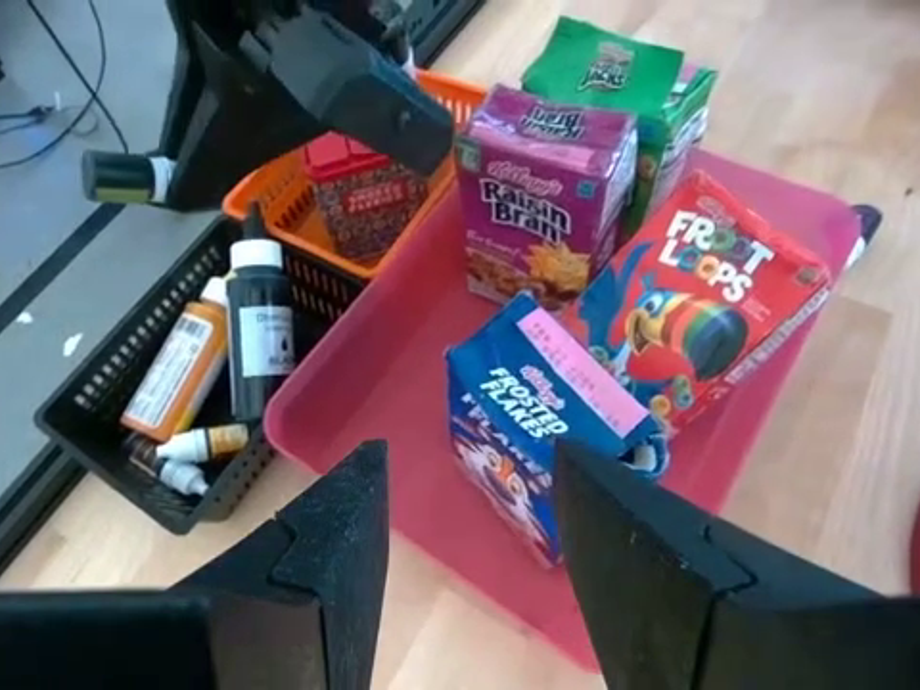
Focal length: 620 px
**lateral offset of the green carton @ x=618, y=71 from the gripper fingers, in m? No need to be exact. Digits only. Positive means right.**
0.08

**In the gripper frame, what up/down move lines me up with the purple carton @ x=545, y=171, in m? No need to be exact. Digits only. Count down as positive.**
-0.04

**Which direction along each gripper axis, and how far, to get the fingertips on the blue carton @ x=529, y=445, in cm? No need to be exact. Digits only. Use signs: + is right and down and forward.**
(3, 4, 9)

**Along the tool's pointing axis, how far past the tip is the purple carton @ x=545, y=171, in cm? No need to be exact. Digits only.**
18

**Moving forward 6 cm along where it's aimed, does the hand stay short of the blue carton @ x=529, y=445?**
yes

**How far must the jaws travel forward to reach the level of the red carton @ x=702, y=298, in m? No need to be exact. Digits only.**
0.16

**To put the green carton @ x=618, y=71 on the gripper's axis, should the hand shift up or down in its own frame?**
up

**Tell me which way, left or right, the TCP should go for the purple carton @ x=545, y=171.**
right

